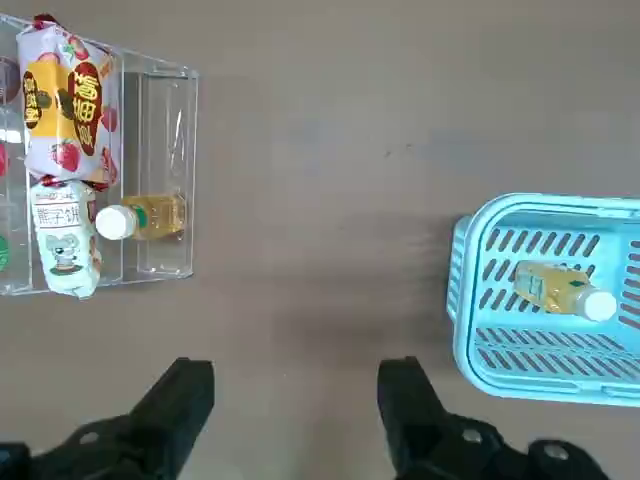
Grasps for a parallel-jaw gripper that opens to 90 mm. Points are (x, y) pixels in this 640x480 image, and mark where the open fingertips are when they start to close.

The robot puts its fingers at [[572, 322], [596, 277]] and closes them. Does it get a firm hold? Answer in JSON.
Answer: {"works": true}

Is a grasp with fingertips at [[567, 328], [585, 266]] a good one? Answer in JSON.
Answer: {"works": true}

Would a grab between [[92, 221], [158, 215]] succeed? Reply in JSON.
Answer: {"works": true}

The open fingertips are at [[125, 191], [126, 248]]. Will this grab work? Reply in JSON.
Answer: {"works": true}

